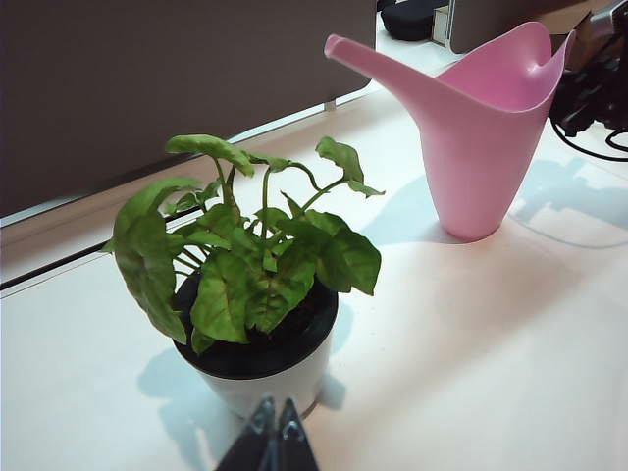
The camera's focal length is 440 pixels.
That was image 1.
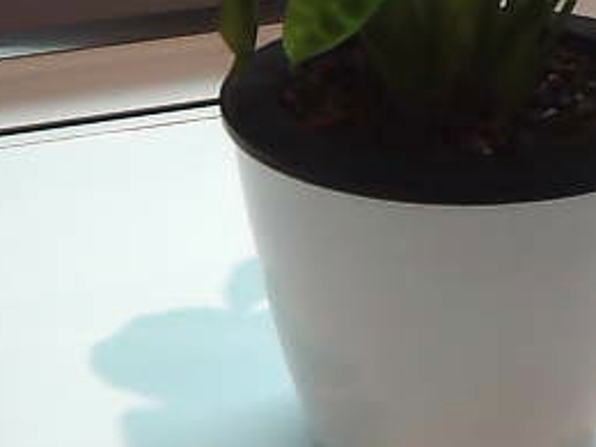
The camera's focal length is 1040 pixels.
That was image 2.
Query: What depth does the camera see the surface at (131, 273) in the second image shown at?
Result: 45.5 cm.
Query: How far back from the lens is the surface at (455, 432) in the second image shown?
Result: 29.0 cm.
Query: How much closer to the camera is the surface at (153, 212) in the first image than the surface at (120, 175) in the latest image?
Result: 33.3 cm.
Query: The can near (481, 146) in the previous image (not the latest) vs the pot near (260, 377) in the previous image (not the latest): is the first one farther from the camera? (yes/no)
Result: Yes.
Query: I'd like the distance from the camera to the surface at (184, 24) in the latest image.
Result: 72.4 cm.
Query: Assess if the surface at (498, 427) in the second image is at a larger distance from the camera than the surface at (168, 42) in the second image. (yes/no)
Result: No.
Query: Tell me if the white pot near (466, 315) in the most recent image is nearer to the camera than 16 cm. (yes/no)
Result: No.
